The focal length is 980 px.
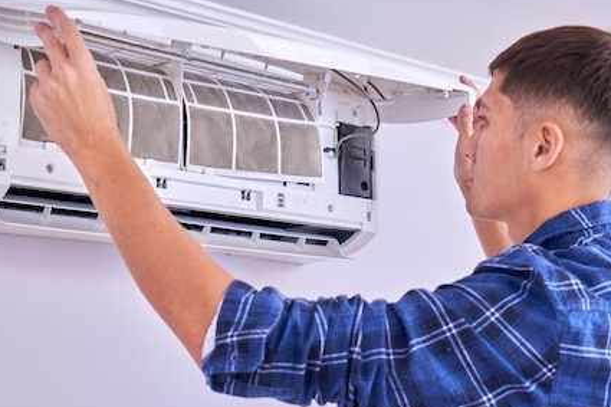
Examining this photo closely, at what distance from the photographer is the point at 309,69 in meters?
1.56

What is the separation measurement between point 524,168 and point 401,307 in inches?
10.8

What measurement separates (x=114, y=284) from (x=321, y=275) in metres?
0.48

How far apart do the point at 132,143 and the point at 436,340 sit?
0.74 meters

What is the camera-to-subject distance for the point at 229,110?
157 centimetres

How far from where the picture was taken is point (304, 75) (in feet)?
5.25

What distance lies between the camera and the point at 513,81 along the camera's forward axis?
3.51 feet

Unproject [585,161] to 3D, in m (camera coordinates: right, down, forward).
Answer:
(0.29, -0.04, 1.02)

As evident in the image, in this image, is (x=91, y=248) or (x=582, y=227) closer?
(x=582, y=227)

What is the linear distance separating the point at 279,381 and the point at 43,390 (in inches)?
35.0

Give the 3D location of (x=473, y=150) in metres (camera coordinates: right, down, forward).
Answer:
(0.19, -0.06, 1.13)

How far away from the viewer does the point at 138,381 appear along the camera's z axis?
1.71 metres

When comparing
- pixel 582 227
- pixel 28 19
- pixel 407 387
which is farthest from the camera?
pixel 28 19

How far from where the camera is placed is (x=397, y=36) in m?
2.03

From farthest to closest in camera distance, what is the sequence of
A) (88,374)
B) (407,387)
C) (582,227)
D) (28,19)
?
(88,374)
(28,19)
(582,227)
(407,387)

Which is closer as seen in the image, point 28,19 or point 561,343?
point 561,343

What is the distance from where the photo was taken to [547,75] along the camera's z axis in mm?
1043

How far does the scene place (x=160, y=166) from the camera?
148cm

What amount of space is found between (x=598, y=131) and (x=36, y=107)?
22.6 inches

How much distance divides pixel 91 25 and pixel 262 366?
638 millimetres

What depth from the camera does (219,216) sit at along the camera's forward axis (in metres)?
1.62

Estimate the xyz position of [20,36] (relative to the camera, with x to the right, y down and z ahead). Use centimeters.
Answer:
(-38, -22, 131)

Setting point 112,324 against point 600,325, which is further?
point 112,324
